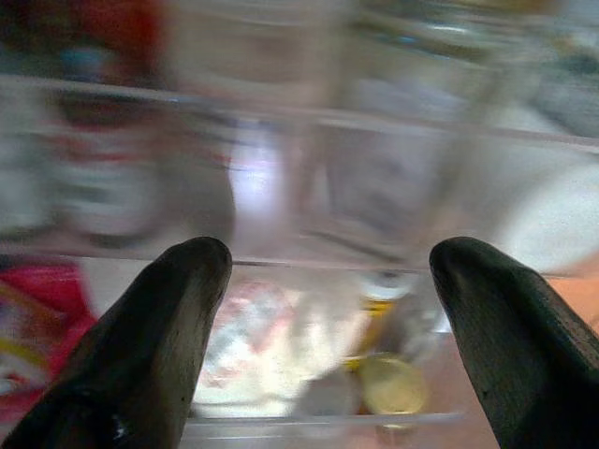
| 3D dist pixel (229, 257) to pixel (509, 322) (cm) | 7 |
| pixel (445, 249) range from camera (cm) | 9 |
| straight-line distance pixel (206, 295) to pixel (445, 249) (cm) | 6 |
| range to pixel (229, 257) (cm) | 10 |
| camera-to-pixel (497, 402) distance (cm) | 7 |
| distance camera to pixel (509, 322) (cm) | 7 |
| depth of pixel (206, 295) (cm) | 8 |
